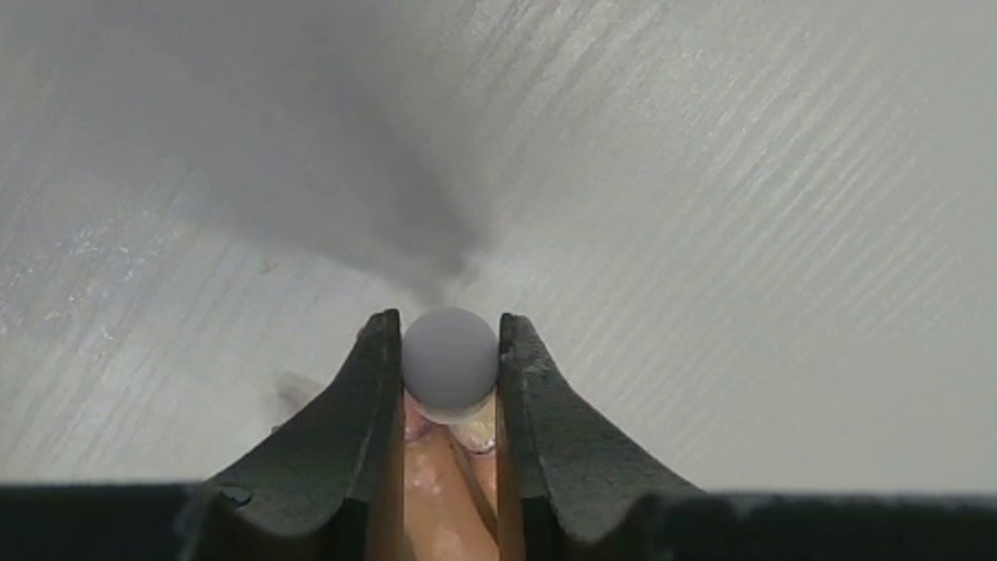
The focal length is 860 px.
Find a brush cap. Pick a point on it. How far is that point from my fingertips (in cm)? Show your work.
Where the fingertips would meet: pixel (454, 331), depth ≈ 14.9 cm
Brush cap: pixel (455, 362), depth ≈ 12.9 cm
Ahead = object depth - fingertip depth = 12.9 - 14.9 = -2.0 cm
Right of the fingertips ≈ 0.0 cm
Down from the fingertips ≈ 0.2 cm
Total distance = √(ahead² + right² + down²) = √((-2.0)² + 0.0² + 0.2²) = 2.0 cm
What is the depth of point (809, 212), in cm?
16.7
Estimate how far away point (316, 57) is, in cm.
13.5
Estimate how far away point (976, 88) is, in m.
0.159
